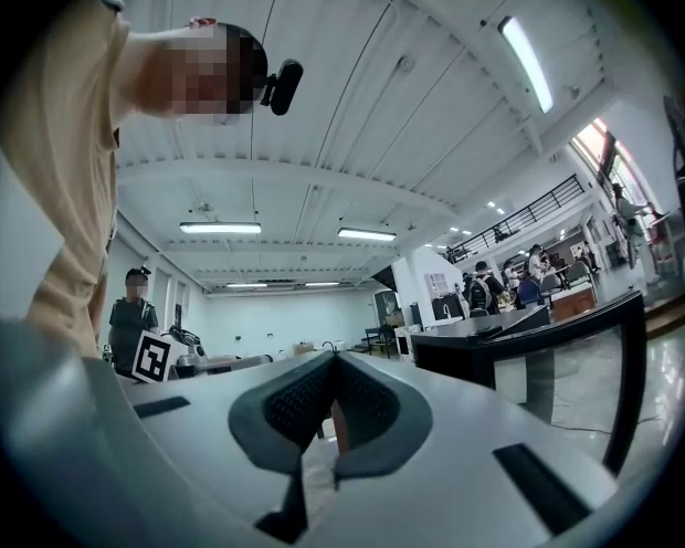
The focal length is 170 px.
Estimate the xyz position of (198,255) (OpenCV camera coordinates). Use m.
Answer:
(-3.353, -0.395, 3.117)

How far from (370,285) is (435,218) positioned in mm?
3637

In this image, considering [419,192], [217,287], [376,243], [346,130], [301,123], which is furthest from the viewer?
[217,287]

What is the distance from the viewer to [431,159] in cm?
179.0

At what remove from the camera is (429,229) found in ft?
11.422

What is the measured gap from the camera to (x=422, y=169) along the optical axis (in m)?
1.965

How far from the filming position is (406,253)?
4.254 metres

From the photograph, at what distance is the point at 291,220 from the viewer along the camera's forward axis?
2.697 m

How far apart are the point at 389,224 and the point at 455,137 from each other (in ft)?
6.708

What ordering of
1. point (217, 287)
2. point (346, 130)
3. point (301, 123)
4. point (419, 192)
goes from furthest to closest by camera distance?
1. point (217, 287)
2. point (419, 192)
3. point (346, 130)
4. point (301, 123)

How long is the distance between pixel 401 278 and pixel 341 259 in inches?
73.22

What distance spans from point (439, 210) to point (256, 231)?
311.0 centimetres

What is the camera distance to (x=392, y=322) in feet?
15.295

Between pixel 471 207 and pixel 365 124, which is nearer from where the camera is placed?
pixel 365 124

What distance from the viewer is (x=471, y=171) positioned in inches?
77.99

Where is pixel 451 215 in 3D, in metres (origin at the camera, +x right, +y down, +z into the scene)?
(2.227, -1.164, 2.936)

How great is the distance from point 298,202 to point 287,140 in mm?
995

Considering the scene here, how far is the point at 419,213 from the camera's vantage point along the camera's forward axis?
10.001 feet

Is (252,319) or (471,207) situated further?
(252,319)

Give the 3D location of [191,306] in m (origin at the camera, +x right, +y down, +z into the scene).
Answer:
(-4.321, 0.984, 3.752)

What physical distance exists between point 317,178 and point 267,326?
16.682 ft

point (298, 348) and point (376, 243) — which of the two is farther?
point (298, 348)

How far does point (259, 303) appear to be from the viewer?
5.326 m
